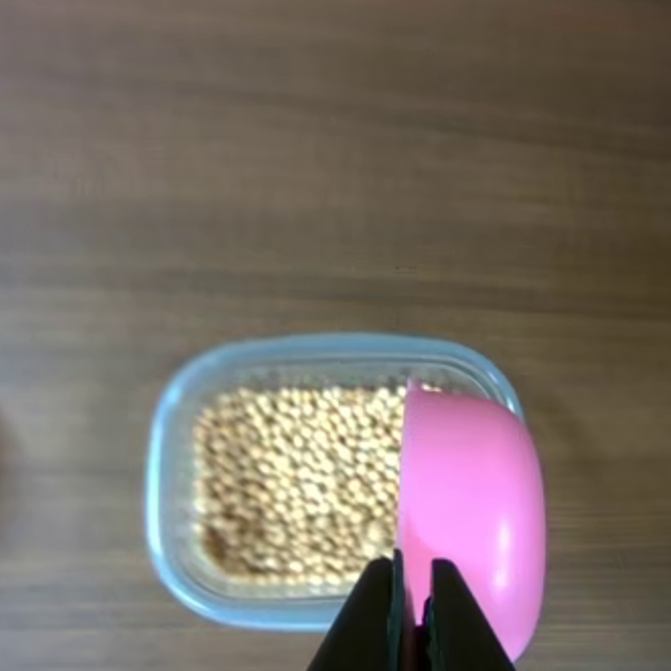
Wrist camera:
Operator: Hey, is the hand aimed at the bowl seen at [327, 359] to within about 30mm? (yes/no)
Robot: No
